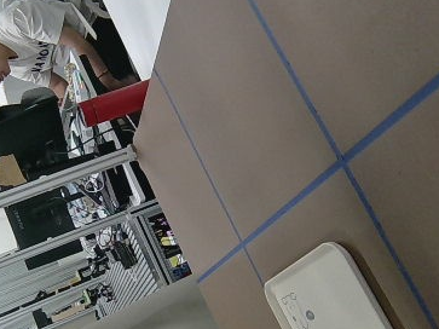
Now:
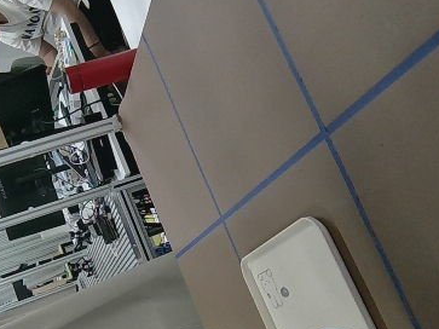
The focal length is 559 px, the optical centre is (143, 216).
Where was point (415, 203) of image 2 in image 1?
[436, 228]
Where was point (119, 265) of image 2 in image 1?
[138, 290]
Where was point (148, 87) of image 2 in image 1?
[161, 118]
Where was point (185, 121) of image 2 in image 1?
[201, 150]
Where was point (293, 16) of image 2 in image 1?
[304, 51]
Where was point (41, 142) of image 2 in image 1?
[58, 175]
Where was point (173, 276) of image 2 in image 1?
[195, 300]
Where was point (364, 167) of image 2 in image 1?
[383, 193]
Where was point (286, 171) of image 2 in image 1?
[304, 197]
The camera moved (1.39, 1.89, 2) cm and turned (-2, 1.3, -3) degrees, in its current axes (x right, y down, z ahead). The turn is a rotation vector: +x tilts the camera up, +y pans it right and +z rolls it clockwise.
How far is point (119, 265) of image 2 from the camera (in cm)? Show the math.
Same point in image 1: (138, 290)
Lens distortion: small
With the camera's turn undone = (138, 290) rotated by (2, -1.3, 3) degrees = (122, 270)
Parallax in y = 270 - 265 = 5 px, too small to triangulate
Depth ≈ 239.2 cm
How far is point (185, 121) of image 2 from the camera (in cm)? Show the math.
Same point in image 1: (201, 150)
Lens distortion: small
With the camera's turn undone = (201, 150) rotated by (2, -1.3, 3) degrees = (192, 133)
Parallax in y = 133 - 121 = 12 px
Pixels from centre = 133 - 216 = -83 px
Depth = (focal length × move down - pixels from centre × move ahead) / parallax = (559 × 1.89 - (-83) × 2) / 12 = (1056.51 - (-166)) / 12 = 1222.51 / 12 = 101.9 cm
